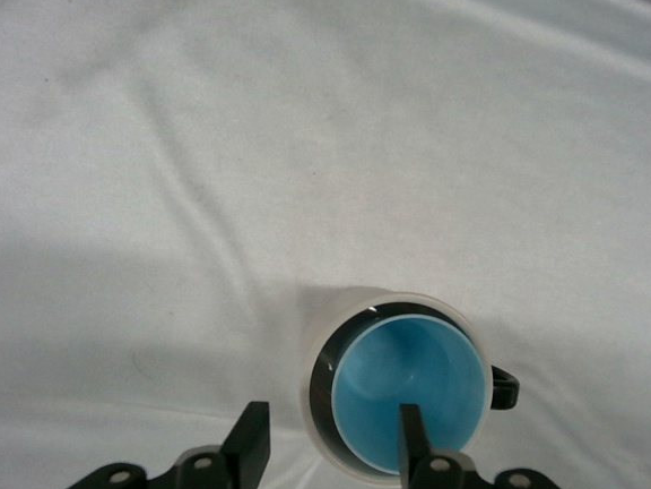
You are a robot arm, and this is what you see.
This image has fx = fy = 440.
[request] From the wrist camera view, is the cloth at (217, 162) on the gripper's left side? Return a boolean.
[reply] true
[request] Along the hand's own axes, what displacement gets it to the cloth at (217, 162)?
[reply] left: 7.8 cm; up: 12.0 cm; forward: 11.6 cm
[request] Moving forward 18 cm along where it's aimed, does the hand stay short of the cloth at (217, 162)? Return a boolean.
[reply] false
